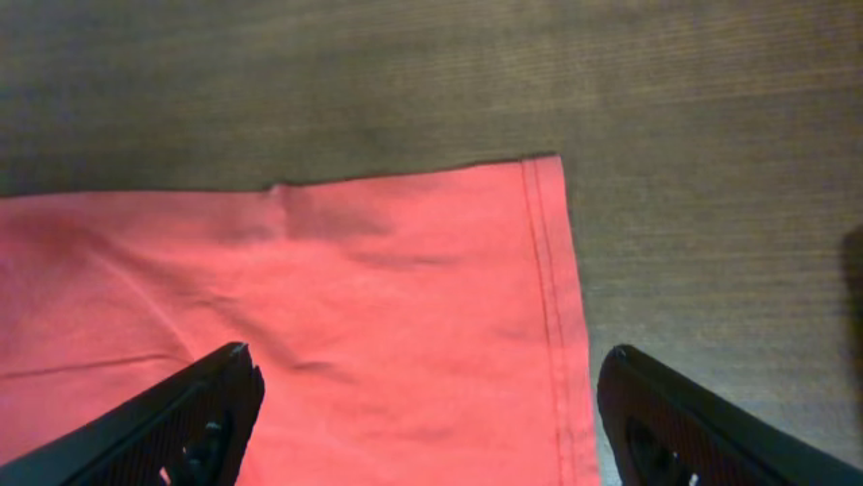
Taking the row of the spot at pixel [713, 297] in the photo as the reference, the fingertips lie below it.
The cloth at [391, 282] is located 12.8 centimetres from the end effector's fingertips.
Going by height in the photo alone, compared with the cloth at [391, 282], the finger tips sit lower.
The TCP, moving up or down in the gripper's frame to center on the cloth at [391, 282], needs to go 4.0 centimetres down.
